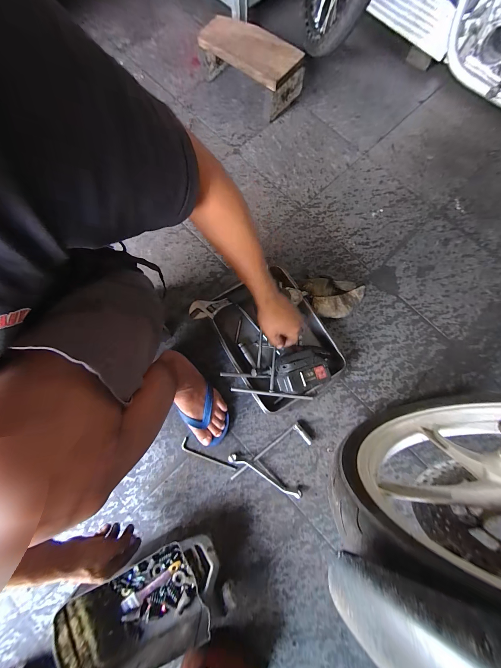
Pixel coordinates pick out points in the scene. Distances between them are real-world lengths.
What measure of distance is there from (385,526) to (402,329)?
52.1 cm

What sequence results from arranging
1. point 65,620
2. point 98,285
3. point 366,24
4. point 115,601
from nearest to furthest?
point 98,285 < point 65,620 < point 115,601 < point 366,24

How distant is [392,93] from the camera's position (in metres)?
0.81

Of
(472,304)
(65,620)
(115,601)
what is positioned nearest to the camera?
(65,620)

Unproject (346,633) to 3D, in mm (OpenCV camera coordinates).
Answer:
(211, 656, 525)

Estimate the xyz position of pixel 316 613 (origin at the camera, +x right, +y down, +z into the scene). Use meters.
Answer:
(0.146, 0.614, 0.526)

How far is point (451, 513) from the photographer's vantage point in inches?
14.89

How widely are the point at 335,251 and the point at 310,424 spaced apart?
1.624 ft

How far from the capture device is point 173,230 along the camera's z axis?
72.3cm

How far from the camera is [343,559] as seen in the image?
0.25 m

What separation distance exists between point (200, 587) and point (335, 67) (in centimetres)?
153.1

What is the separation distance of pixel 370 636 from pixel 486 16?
43.94 inches

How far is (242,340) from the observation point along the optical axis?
2.116ft

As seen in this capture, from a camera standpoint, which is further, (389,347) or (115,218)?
(389,347)

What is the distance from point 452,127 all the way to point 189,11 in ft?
3.42

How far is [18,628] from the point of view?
0.52 m

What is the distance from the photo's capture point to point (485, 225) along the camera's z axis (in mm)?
717

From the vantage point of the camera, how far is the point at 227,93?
81.5 cm

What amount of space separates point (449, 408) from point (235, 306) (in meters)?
0.56

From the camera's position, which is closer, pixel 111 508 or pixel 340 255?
pixel 111 508

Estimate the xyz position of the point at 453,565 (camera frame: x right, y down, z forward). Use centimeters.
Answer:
(19.5, 22.3, 23.1)

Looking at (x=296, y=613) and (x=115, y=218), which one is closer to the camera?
(x=115, y=218)

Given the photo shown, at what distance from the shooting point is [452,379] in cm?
63.6
